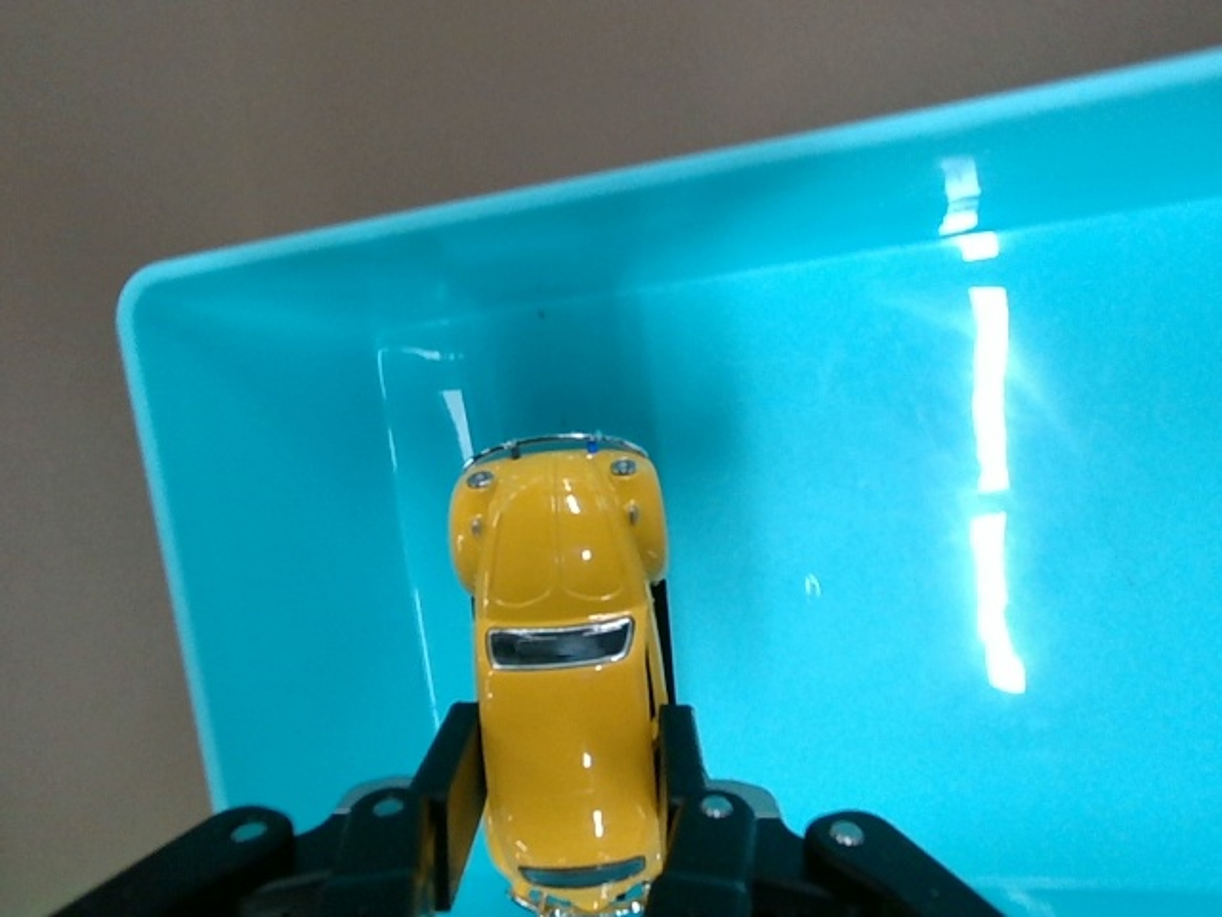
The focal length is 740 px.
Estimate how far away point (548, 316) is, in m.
0.26
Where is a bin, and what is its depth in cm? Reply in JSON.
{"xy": [270, 575], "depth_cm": 21.9}
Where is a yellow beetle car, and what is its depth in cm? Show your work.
Position in the image: (558, 660)
Edges: (478, 676), (665, 673)
Span in the image = √((665 − 478)² + (676 − 673)²) = 187 px
True span ≈ 3.8 cm
Distance = focal length × true span / span in the image = 740 × 3.8 / 187 = 15.0 cm
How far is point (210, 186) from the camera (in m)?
0.28
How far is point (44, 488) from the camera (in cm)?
32.7
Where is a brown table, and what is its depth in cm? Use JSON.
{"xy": [289, 134], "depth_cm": 26.8}
